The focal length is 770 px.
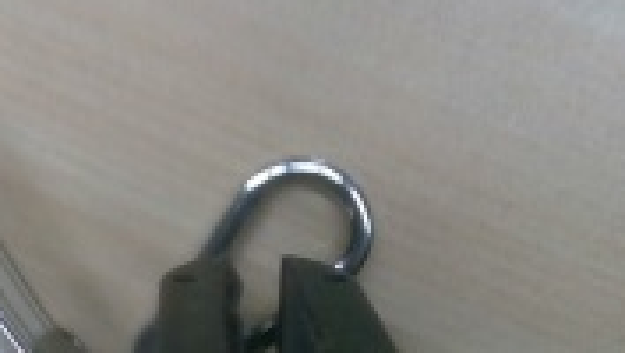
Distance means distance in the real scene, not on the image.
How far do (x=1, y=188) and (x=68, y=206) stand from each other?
0.040 ft

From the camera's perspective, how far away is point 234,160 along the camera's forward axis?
123 mm

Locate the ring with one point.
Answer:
(305, 206)

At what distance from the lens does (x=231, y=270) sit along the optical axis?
113 millimetres

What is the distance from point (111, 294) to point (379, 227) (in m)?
0.045

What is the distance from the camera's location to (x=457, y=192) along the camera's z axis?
0.122 meters

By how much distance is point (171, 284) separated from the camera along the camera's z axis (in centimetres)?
9.6

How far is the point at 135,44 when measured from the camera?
123 mm

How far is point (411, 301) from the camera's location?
0.122 m

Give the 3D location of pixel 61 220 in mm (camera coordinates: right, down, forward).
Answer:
(-42, 7, 124)

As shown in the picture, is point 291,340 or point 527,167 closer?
point 291,340

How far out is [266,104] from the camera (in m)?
0.122

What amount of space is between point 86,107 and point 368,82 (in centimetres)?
4.5

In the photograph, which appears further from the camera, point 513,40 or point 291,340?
point 513,40

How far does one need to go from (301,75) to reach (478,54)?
0.085ft

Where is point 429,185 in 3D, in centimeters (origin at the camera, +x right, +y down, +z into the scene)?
(1.7, 0.2, 12.2)

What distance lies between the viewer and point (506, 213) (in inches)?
4.80
